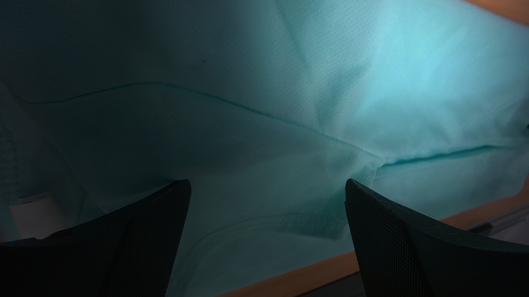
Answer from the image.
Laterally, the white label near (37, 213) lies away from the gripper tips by 11.0 cm left.
